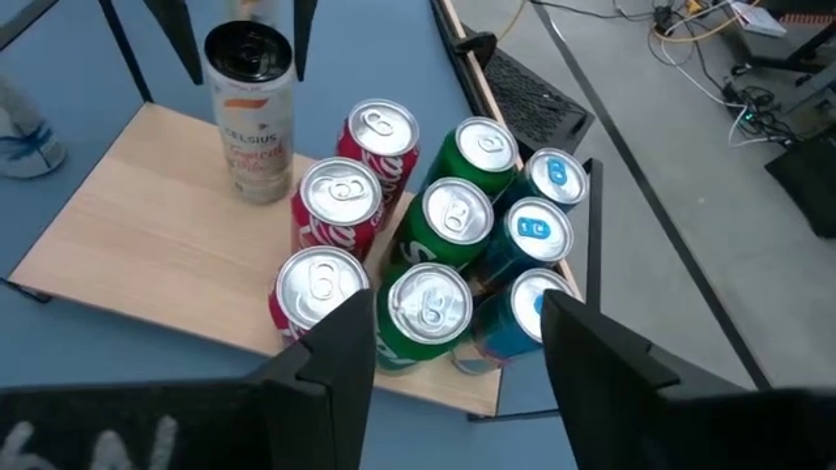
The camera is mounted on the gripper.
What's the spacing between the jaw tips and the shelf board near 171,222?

~34.5 centimeters

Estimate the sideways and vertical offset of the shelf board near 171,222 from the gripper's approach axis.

23.0 centimeters to the left / 6.0 centimeters down

